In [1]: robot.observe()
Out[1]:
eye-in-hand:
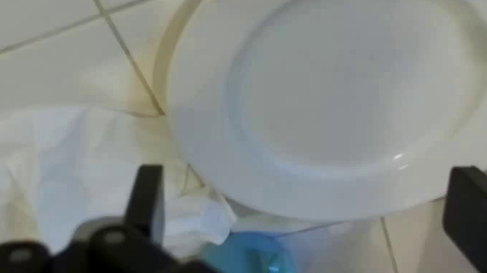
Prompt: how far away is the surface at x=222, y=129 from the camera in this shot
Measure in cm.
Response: 31.3 cm

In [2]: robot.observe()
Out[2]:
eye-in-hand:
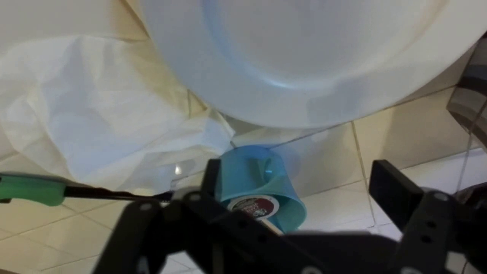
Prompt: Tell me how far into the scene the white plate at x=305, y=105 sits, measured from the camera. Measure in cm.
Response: 21.6 cm

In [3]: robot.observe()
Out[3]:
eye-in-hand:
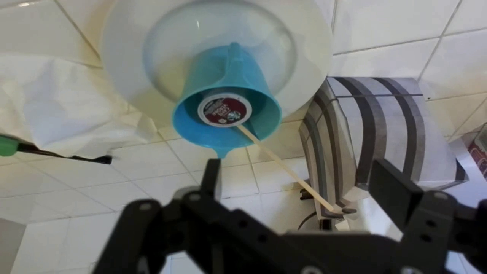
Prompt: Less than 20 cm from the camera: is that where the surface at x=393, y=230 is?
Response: no

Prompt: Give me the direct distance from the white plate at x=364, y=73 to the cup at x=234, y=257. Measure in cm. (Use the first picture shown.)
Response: 16.4 cm

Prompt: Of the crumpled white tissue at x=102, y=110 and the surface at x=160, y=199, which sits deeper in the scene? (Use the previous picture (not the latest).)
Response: the surface at x=160, y=199

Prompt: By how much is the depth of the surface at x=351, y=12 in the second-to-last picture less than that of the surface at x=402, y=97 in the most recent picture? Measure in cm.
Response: 12.9 cm

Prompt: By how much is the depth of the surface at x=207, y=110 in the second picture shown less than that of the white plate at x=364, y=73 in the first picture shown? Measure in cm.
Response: 7.8 cm

